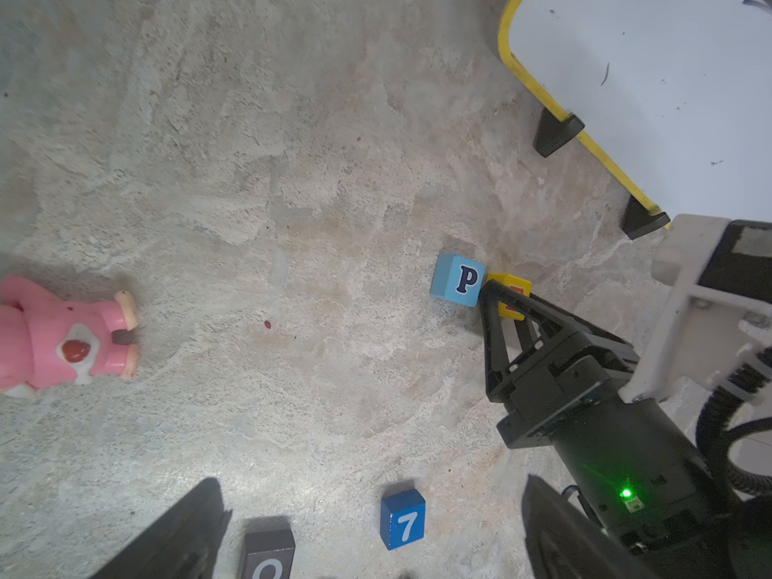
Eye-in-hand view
Any idea how wide the block located at (402, 507) is? Reply in plain English. Answer: 3.2 cm
